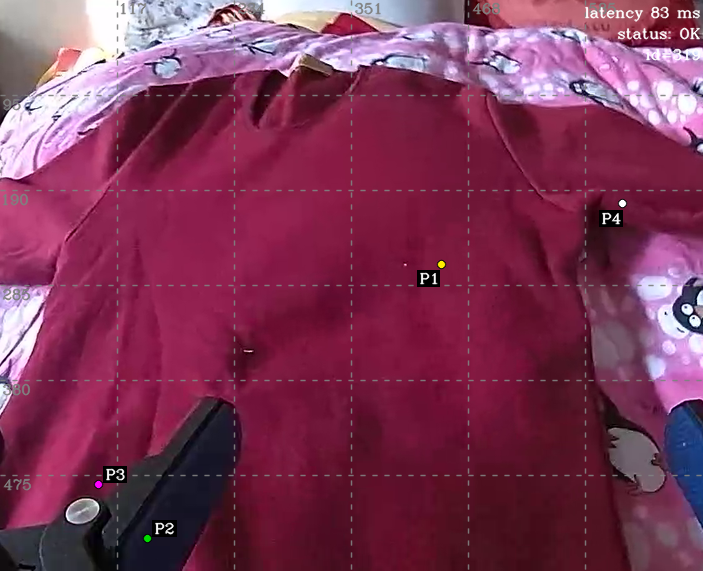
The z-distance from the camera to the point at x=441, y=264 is 10.5 in.
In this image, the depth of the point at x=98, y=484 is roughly 8.8 in.
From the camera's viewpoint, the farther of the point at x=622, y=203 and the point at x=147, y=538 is the point at x=622, y=203.
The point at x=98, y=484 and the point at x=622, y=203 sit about 12.3 in from each other.
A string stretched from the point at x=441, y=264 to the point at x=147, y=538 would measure 8.5 in.
